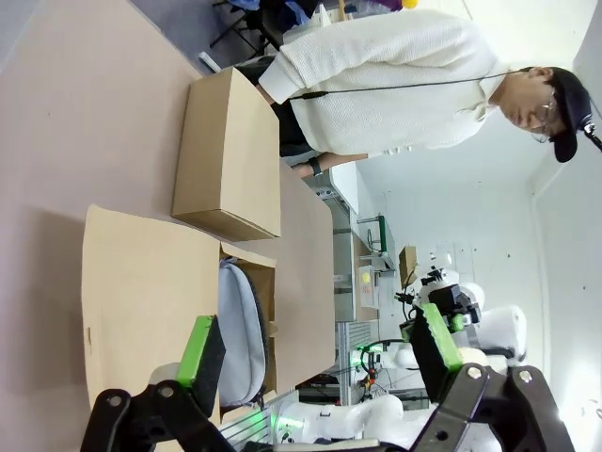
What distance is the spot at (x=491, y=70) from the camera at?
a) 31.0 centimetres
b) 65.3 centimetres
b) 65.3 centimetres
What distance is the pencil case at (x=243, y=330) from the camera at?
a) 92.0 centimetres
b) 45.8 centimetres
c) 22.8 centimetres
b) 45.8 centimetres
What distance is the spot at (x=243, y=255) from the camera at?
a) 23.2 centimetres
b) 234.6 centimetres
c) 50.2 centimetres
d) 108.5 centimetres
c) 50.2 centimetres
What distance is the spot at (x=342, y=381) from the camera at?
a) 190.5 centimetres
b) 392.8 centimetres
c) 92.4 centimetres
a) 190.5 centimetres
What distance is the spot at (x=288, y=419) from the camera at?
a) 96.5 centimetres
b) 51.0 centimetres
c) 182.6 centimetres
a) 96.5 centimetres
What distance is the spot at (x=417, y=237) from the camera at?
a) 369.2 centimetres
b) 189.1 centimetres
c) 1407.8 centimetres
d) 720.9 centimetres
a) 369.2 centimetres
